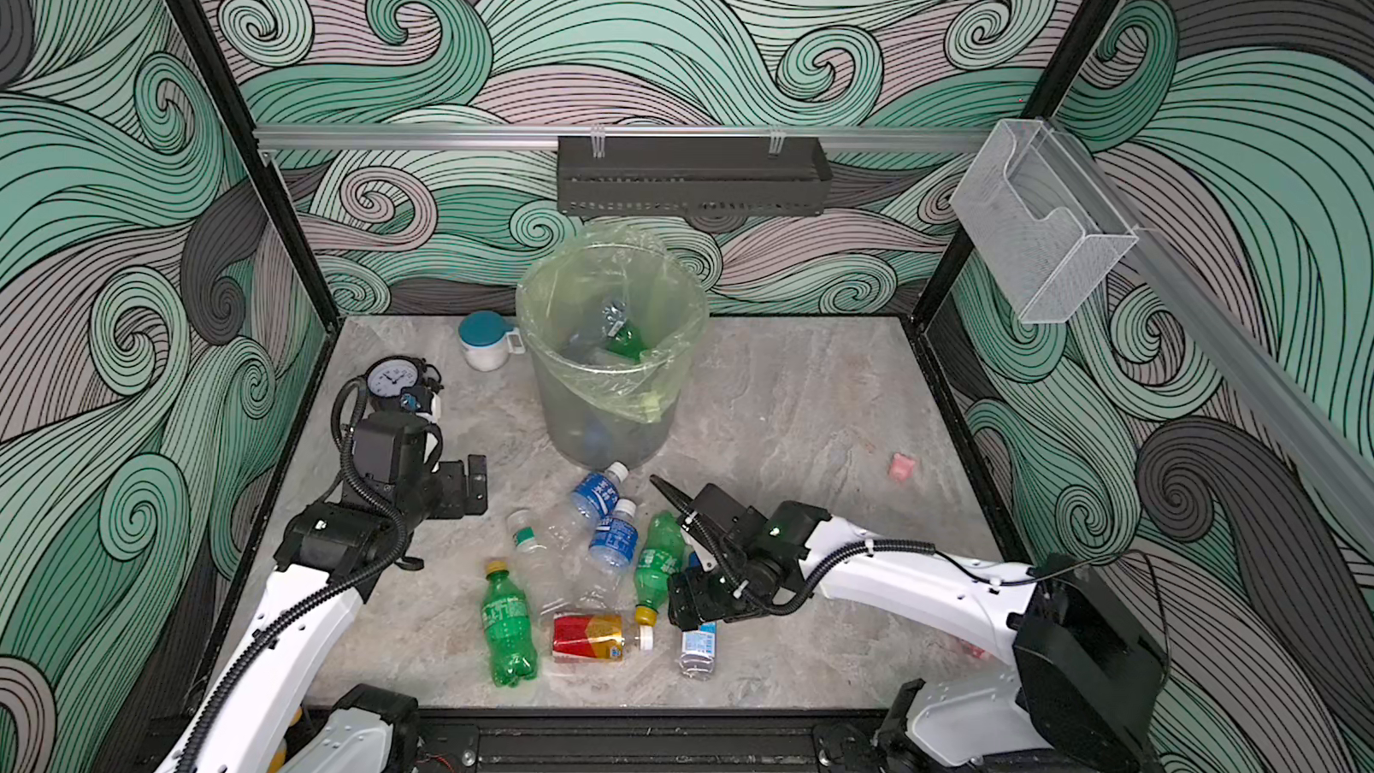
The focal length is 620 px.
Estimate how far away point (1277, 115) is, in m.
0.619
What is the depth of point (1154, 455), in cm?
76.4
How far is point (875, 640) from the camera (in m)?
0.844
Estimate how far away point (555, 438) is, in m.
1.045
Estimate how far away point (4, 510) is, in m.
0.591
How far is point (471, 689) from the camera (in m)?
0.805
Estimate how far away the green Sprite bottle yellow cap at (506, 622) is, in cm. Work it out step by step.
Physical size ~ 16.6 cm
Edges: (495, 559), (517, 685)
Size in the image = sqrt((517 - 495)**2 + (685 - 559)**2) = 128 px
Distance from the camera = focal length * physical size / size in the image = 620 * 16.6 / 128 = 80.4 cm
